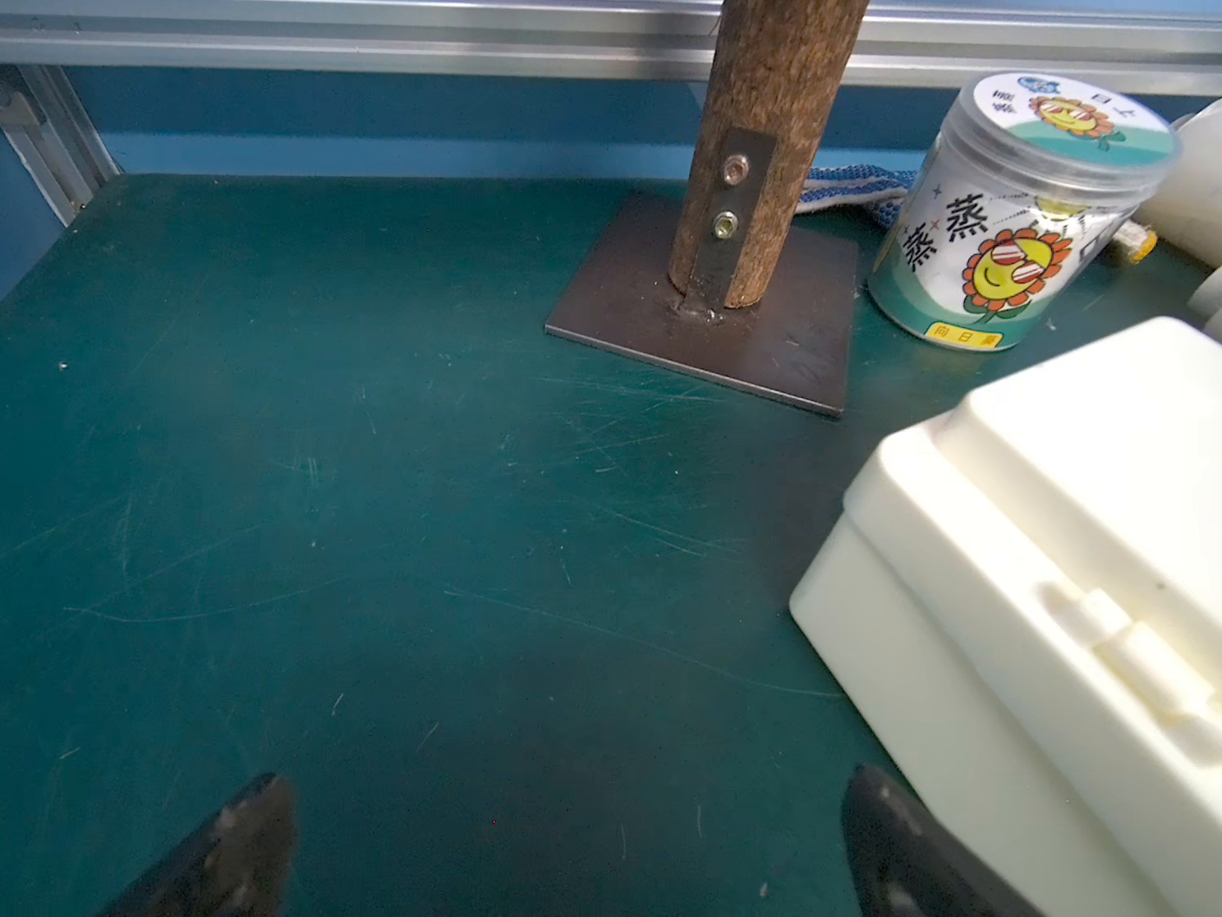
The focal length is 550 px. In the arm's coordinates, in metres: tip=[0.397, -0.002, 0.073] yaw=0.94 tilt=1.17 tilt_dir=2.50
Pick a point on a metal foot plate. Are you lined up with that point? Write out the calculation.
Metal foot plate: pixel (703, 332)
Spot straight below the gripper: (558, 839)
Error right in the image ≈ 0.066 m
Error up in the image ≈ 0.189 m
Image right, in the arm's axes = (cos(yaw), sin(yaw)) = (cos(0.94), sin(0.94)) = (0.590, 0.808)
Image up, in the arm's axes = (-sin(yaw), cos(yaw)) = (-0.808, 0.590)
Move = error right × image right + error up × image up = 0.066 × (0.590, 0.808) + 0.189 × (-0.808, 0.590) = (-0.114, 0.165) m
New position = tip + move = (0.397, -0.002) + (-0.114, 0.165) = (0.283, 0.163) m
Distance to move = √((-0.114)² + 0.165²) = 0.201 m
Lined up (within 0.02 m)? 0.201 ≥ 0.02, so no
